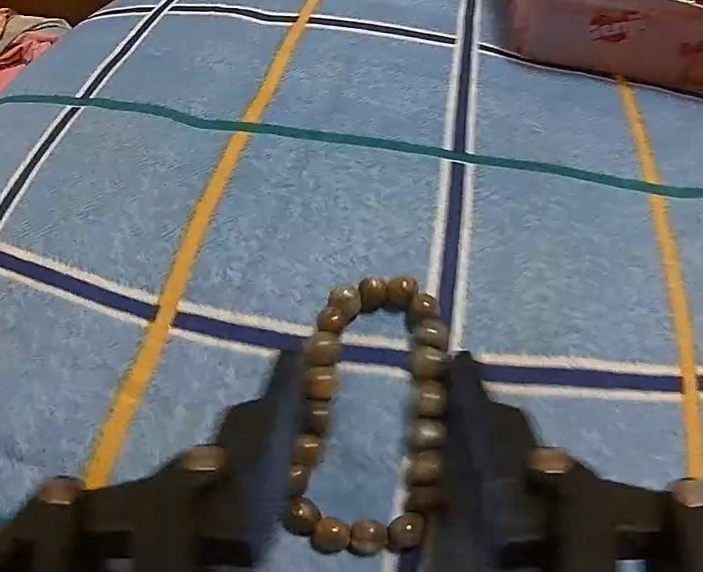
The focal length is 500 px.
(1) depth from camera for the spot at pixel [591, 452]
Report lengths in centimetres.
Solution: 11.4
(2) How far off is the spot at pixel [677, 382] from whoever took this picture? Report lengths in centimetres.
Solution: 12.2
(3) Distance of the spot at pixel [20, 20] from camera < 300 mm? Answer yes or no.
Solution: no
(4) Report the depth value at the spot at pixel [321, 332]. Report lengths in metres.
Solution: 0.132
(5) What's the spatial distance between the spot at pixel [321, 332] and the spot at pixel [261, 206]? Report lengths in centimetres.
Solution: 5.0
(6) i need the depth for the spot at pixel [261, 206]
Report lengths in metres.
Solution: 0.156
